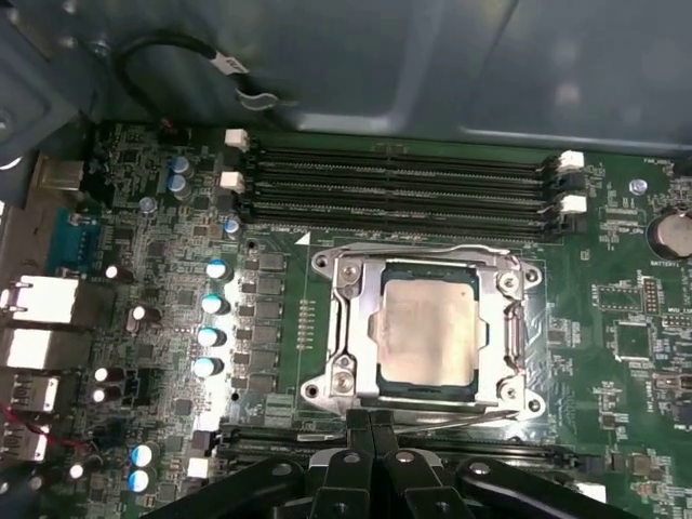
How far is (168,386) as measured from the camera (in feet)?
0.592

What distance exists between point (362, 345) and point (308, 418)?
3.8 centimetres

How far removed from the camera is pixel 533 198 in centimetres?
19.5

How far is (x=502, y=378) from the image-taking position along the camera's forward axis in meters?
0.178

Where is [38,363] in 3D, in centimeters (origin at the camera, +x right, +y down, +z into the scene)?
(-11.1, 3.6, 15.5)

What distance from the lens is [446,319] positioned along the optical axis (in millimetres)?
179

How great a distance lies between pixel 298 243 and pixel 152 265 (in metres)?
0.066

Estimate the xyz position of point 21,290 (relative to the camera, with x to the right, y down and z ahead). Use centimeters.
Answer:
(-12.0, 1.0, 15.9)

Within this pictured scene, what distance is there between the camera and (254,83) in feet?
0.583

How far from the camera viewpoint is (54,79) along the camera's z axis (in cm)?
14.0

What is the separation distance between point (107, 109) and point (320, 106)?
0.317ft

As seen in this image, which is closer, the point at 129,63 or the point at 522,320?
the point at 129,63

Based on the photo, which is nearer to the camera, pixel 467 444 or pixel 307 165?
pixel 467 444

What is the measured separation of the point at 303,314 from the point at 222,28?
113 mm

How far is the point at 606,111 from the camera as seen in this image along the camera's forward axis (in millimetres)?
177

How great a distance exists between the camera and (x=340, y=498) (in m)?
0.090

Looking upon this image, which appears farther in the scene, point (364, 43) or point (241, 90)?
point (241, 90)
